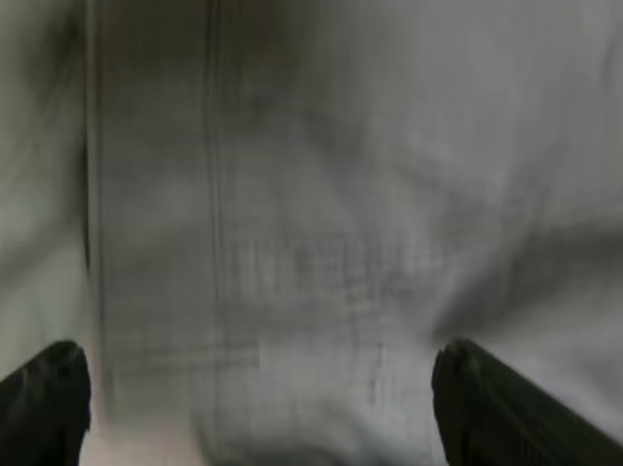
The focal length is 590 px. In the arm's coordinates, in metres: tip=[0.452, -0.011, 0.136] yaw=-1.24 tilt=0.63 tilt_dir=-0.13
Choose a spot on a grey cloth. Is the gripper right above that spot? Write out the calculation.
Grey cloth: pixel (465, 62)
Spot straight below the gripper: (150, 282)
Error right in the image ~ 0.146 m
Error up in the image ~ 0.101 m
Image right, in the arm's axes = (cos(yaw), sin(yaw)) = (cos(-1.24), sin(-1.24)) = (0.325, -0.946)
Image up, in the arm's axes = (-sin(yaw), cos(yaw)) = (0.946, 0.325)
Move = error right * image right + error up * image up = 0.146 * (0.325, -0.946) + 0.101 * (0.946, 0.325) = (0.143, -0.105) m
New position = tip + move = (0.452, -0.011) + (0.143, -0.105) = (0.595, -0.116) m
Distance to move = sqrt(0.143**2 + (-0.105)**2) = 0.177 m
Lined up (within 0.02 m)? 0.177 >= 0.02, so no
